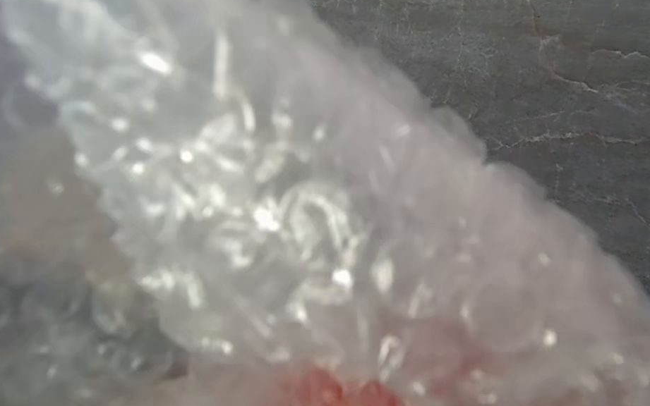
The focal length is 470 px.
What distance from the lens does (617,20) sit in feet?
0.757

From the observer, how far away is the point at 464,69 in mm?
272

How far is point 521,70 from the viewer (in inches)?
9.94

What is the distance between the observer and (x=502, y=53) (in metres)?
0.261

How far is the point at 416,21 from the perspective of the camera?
0.295 metres

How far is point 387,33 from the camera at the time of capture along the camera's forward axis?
0.305m

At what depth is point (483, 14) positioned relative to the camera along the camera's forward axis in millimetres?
272

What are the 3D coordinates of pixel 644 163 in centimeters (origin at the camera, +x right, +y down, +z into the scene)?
(15.4, -1.8, 21.1)

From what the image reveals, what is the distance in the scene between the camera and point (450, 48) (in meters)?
0.279

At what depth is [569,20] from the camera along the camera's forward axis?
0.244 m
